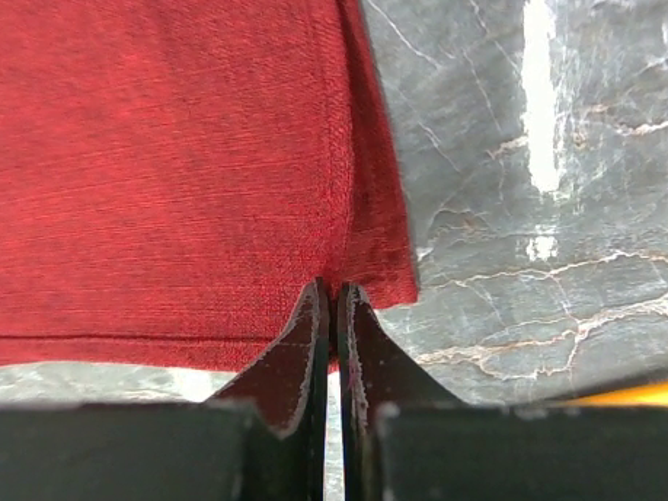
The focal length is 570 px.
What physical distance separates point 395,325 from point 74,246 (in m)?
0.110

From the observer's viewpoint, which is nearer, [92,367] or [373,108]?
[373,108]

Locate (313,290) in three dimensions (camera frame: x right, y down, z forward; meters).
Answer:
(-0.005, 0.009, 0.139)

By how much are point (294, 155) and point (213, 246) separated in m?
0.043

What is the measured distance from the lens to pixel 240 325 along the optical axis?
19.3 centimetres

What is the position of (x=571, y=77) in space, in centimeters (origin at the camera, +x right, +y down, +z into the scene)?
(5.8, -4.2, 13.6)

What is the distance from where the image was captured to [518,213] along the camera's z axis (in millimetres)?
157

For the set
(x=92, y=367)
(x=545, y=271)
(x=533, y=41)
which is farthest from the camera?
(x=92, y=367)

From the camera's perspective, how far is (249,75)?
0.491ft

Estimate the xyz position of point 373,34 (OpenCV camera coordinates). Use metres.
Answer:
(0.010, -0.054, 0.140)

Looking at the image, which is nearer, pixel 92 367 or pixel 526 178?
pixel 526 178

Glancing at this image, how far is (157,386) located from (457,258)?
0.130 metres

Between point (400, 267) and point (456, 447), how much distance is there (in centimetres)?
13.9

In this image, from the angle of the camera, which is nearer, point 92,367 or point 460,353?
point 460,353

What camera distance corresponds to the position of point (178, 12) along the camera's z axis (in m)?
0.145

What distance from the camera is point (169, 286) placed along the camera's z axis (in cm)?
19.2

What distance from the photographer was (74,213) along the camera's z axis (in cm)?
18.5

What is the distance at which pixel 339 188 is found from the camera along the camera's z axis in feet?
0.521

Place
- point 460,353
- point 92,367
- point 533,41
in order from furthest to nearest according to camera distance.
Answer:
point 92,367
point 460,353
point 533,41

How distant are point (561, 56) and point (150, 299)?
5.82 inches

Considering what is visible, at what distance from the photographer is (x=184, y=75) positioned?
0.502 feet

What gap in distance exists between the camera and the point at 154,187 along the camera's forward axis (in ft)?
0.568

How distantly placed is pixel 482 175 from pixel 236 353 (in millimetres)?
103
